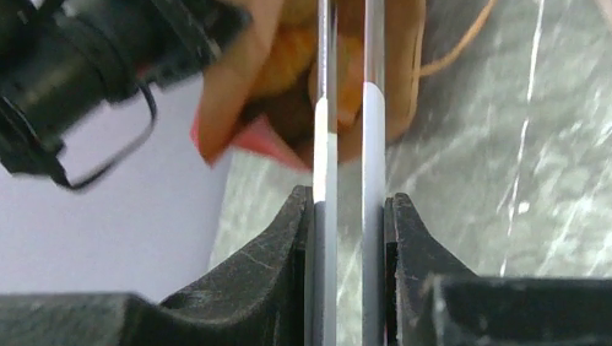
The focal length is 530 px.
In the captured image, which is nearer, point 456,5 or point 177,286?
point 456,5

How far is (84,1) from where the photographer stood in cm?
32.5

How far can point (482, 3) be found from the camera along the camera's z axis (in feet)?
1.380

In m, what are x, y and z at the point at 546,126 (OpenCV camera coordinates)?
(0.166, -0.031, 0.347)

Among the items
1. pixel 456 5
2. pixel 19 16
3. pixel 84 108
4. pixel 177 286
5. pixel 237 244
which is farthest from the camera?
pixel 177 286

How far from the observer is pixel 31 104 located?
0.958 ft

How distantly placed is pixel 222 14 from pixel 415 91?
0.158 m

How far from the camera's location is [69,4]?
0.324 metres

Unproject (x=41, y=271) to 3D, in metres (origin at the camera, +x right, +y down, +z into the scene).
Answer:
(-0.319, 0.119, 0.705)

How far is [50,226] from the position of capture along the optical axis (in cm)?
70.8

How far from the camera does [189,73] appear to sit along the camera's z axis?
37.4 cm

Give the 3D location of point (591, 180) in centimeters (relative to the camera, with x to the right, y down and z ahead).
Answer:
(17.9, 0.5, 31.2)

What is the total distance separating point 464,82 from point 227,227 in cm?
44.1

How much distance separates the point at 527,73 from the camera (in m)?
0.368

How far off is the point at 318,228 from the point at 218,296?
0.127ft

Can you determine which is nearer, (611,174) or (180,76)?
(611,174)

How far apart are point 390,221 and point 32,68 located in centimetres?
24.9

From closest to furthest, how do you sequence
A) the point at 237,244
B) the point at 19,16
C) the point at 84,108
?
the point at 19,16, the point at 84,108, the point at 237,244

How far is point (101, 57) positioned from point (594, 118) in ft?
0.990

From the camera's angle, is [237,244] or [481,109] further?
[237,244]

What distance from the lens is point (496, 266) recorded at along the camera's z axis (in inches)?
14.35

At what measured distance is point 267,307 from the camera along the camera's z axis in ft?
0.240

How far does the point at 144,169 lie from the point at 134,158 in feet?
0.065
